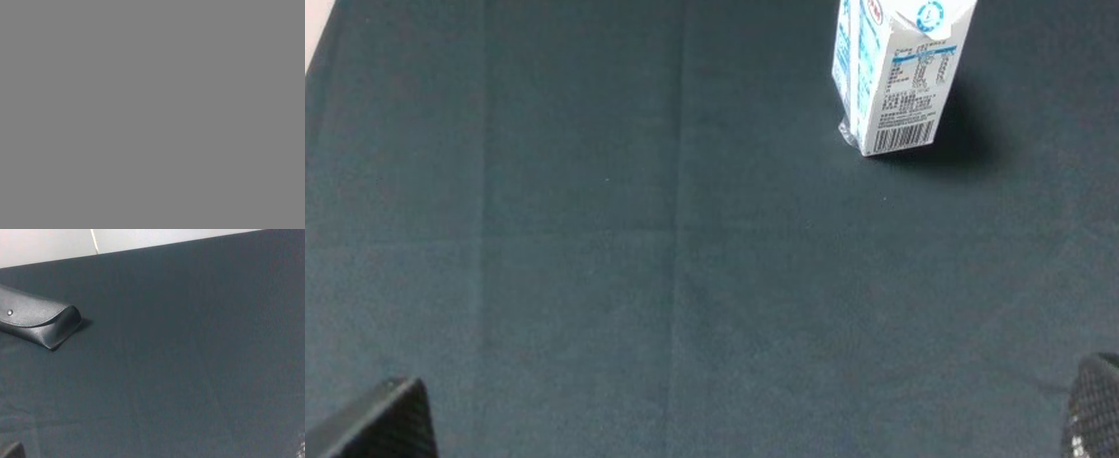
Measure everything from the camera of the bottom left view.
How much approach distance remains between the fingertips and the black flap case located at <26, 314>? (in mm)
379 millimetres

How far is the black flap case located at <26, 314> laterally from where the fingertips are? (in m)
Left by 0.169 metres

